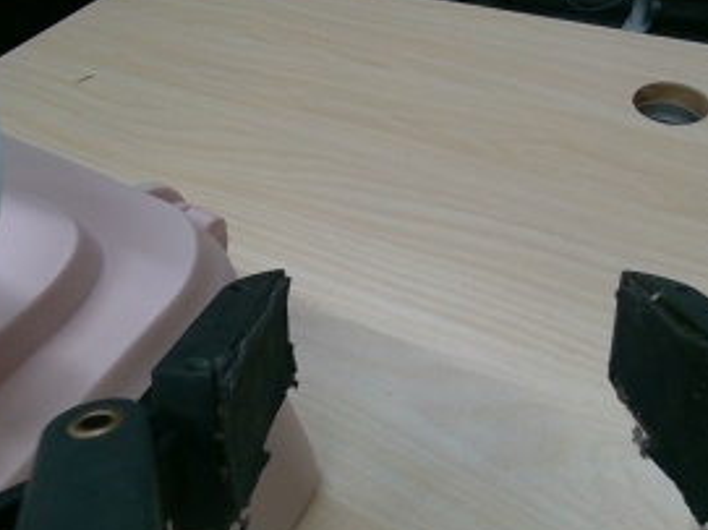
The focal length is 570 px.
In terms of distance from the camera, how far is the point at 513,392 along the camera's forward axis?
9.95 inches

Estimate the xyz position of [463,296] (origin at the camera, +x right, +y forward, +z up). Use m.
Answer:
(0.057, 0.292, -0.016)

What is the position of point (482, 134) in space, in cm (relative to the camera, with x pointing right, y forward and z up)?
(8.6, 37.4, 8.7)

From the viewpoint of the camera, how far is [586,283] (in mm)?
285

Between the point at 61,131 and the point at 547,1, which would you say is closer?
the point at 61,131

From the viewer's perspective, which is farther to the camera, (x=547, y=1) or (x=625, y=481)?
(x=547, y=1)

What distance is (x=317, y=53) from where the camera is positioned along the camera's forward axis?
0.468 meters

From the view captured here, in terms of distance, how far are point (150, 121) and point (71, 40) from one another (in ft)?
0.595

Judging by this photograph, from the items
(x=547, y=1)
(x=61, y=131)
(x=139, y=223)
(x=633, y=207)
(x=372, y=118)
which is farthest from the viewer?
(x=547, y=1)

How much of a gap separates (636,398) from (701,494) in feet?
0.064

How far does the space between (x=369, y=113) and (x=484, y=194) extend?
11.6 centimetres

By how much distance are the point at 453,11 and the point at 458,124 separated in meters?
0.160

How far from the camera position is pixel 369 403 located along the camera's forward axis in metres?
0.261

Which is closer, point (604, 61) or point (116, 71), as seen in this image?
point (604, 61)

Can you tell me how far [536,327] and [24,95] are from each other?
0.452 meters

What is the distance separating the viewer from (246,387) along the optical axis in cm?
7.8

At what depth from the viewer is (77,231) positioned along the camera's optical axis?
0.136 m

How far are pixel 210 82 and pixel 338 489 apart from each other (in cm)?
34.5

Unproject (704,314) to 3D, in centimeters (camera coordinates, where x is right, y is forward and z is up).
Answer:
(5.0, 7.8, -0.7)

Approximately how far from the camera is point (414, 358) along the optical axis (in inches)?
10.72

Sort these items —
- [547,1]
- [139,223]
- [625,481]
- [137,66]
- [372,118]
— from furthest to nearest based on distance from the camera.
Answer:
[547,1], [137,66], [372,118], [625,481], [139,223]

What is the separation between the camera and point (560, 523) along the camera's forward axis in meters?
0.215

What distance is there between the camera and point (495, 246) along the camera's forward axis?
1.017ft
